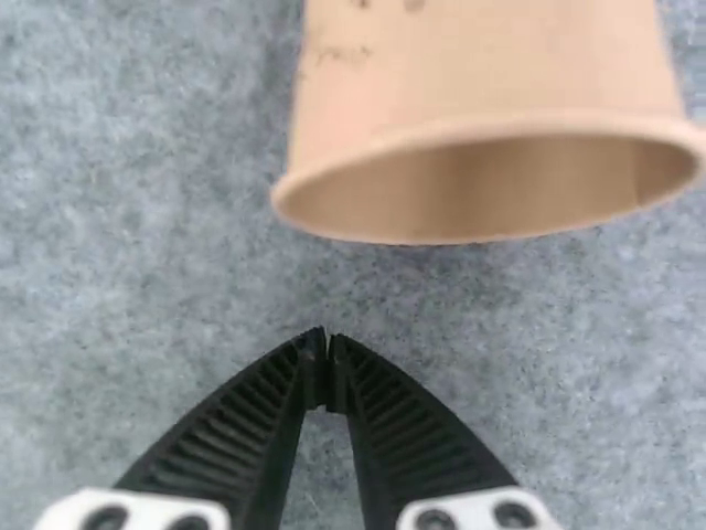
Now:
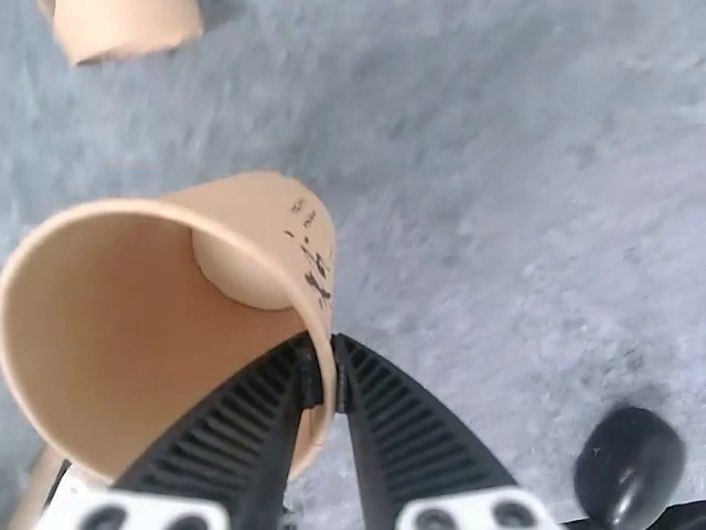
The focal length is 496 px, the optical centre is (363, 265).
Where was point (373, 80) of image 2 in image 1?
out of view
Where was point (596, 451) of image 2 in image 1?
out of view
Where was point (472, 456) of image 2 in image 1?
on the gripper
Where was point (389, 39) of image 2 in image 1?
out of view
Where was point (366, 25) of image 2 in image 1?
out of view
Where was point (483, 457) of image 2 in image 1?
on the gripper
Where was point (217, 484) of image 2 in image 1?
on the gripper
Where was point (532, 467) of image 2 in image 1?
out of view
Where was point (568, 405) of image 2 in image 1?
out of view
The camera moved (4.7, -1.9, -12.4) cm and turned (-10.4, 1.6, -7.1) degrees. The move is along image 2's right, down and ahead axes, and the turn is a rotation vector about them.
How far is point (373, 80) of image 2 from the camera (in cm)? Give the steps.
Same point in image 1: out of view, so can't triangulate
Depth by eye ≈ 24.2 cm
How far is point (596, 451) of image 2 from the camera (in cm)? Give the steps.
Same point in image 1: out of view, so can't triangulate
Depth by eye ≈ 28.8 cm
